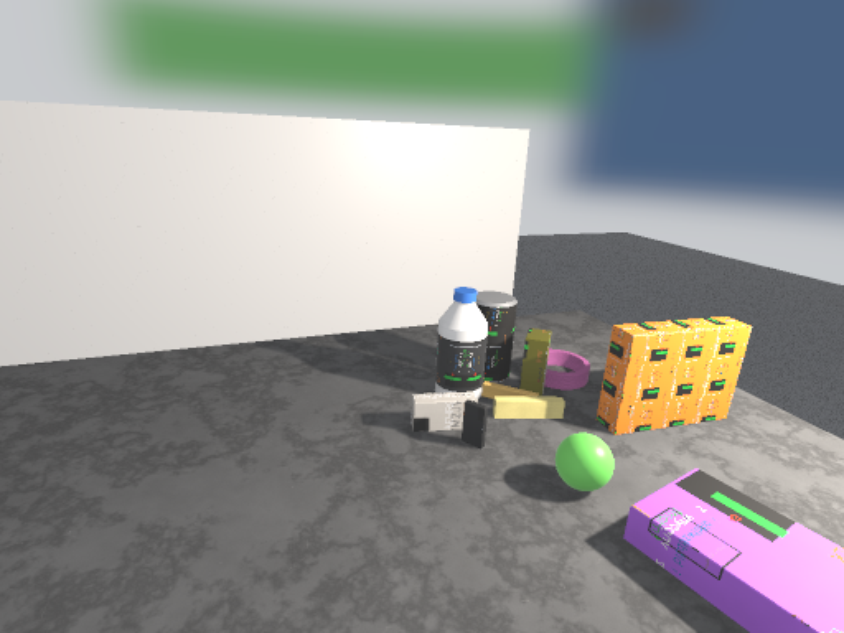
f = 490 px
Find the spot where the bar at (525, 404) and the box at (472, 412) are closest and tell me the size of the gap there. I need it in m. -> 0.062
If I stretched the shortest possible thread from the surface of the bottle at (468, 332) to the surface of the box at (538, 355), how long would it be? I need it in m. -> 0.050
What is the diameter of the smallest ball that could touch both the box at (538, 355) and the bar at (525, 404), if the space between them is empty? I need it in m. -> 0.030
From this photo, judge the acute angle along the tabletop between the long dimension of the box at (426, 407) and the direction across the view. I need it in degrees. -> 9
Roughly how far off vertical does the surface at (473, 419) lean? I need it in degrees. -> 0
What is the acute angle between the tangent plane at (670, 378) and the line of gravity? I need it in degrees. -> 0
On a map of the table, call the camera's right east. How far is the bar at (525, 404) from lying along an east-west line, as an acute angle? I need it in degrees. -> 3
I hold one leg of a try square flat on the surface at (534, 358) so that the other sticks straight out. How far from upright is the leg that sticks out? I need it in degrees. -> 90
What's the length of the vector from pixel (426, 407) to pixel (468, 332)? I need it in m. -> 0.114
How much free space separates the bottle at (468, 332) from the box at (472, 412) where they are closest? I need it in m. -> 0.085
